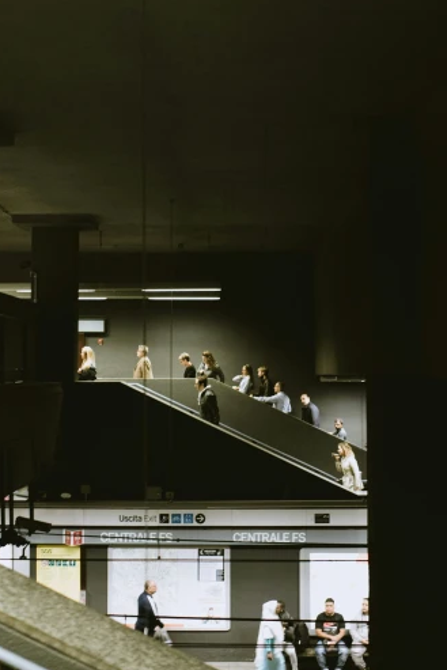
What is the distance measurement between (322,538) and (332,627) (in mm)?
1177

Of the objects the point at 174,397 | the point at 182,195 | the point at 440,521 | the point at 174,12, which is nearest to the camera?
the point at 174,12

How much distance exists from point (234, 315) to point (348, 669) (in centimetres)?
747

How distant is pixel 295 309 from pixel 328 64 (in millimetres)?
11898

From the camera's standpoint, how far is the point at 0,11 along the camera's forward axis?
5.12 meters

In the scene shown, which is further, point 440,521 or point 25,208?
point 25,208

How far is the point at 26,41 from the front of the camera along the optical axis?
18.5 ft

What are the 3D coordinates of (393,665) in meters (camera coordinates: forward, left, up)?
(6.70, -1.27, -2.46)

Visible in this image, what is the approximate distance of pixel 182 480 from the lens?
14407 mm

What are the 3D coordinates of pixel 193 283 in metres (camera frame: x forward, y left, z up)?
(16.42, 0.56, 0.97)

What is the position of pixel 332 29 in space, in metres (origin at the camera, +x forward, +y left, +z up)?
(5.33, -0.67, 1.89)

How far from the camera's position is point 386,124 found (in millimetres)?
7218

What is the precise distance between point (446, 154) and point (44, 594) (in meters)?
5.42

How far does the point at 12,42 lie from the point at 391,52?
2507 mm

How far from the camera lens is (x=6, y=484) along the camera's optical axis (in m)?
9.20

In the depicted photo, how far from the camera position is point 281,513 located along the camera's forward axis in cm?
1254

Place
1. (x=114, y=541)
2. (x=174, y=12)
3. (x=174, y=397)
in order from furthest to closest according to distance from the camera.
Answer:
(x=174, y=397) > (x=114, y=541) > (x=174, y=12)

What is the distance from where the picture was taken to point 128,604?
525 inches

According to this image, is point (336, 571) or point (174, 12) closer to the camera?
point (174, 12)

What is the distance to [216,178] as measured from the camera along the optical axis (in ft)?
32.1

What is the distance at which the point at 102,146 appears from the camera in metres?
8.29

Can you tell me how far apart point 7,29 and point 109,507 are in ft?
27.9
